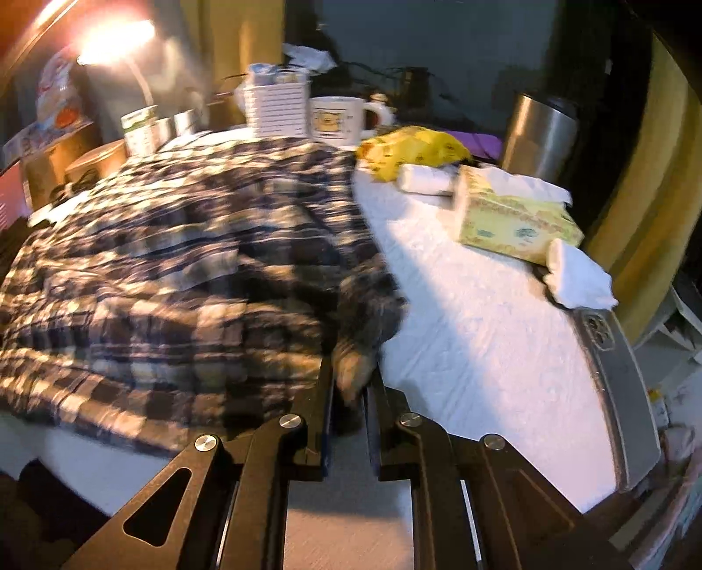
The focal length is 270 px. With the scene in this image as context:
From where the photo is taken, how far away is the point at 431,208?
0.873ft

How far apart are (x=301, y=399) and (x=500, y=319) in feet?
0.503

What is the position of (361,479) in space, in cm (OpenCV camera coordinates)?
(0.7, 8.5, 10.8)

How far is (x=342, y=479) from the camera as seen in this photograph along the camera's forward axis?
0.354 ft

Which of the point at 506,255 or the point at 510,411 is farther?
the point at 506,255

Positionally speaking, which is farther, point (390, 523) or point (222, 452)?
point (390, 523)

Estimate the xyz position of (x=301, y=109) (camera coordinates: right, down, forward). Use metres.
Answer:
(-0.073, -0.302, 0.349)

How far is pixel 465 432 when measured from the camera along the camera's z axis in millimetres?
125

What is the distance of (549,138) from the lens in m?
0.190

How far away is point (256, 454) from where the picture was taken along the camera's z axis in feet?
0.202

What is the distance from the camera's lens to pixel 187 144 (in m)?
0.380

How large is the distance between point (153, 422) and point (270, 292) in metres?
0.101

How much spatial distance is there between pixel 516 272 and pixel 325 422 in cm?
21.3

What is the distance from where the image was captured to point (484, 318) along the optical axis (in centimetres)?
17.5

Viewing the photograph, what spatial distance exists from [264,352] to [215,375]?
0.029 m

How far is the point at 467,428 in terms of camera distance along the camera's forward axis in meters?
0.126

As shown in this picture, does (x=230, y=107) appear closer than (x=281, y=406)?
No

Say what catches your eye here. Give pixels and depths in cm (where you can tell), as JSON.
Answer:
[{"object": "phone", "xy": [614, 386]}, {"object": "steel tumbler", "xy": [540, 136], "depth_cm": 19.7}, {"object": "yellow bag", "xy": [413, 151], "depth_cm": 27.7}, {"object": "white folded cloth", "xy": [579, 281], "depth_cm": 16.8}, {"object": "glowing lamp", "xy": [114, 44]}, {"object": "white basket", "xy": [277, 105], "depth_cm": 33.6}]
